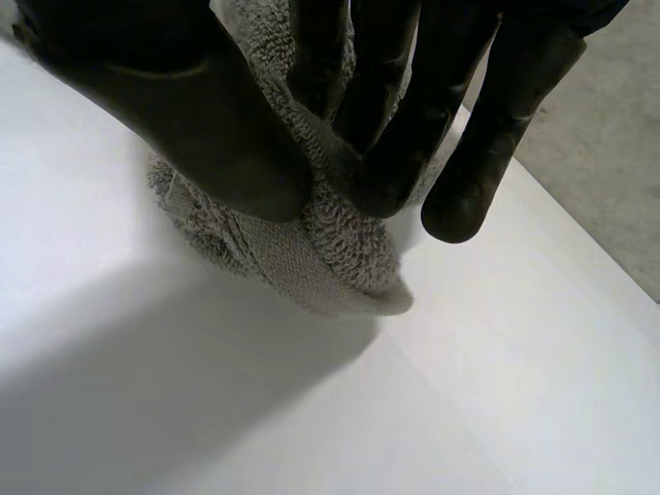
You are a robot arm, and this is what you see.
Q: Do you think point column 451, row 404 or point column 40, row 372 is closer to the camera?
A: Point column 40, row 372
Q: does the camera sit more than 400 mm from point column 35, row 116
A: No
Q: Under 460 mm from the camera, point column 487, row 414?
A: Yes
